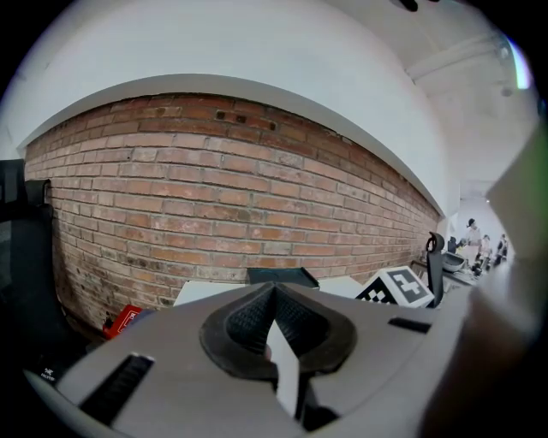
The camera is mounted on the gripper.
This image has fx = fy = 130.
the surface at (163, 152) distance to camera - 344 millimeters
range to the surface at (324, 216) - 550 millimeters
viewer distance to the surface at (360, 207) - 608 millimeters
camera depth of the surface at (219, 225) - 436 millimeters
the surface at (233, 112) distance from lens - 386 millimeters
